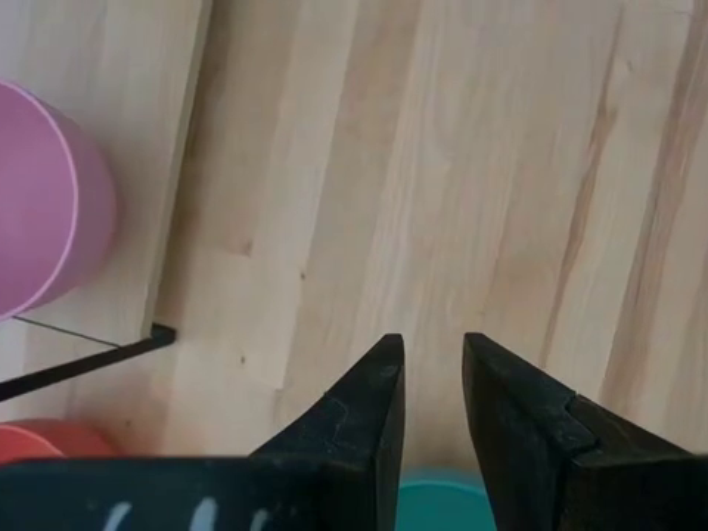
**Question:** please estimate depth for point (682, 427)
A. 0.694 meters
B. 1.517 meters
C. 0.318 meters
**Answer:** C. 0.318 meters

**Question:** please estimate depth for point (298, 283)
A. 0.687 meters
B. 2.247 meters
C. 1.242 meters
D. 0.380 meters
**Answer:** D. 0.380 meters

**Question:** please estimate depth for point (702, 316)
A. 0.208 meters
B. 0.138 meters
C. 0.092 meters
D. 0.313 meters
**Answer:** D. 0.313 meters

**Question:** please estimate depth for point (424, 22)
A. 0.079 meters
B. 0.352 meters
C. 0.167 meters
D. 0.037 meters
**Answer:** B. 0.352 meters

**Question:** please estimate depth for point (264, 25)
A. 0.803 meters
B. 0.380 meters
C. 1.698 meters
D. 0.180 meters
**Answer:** B. 0.380 meters

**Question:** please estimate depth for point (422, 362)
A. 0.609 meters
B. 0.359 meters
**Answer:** B. 0.359 meters

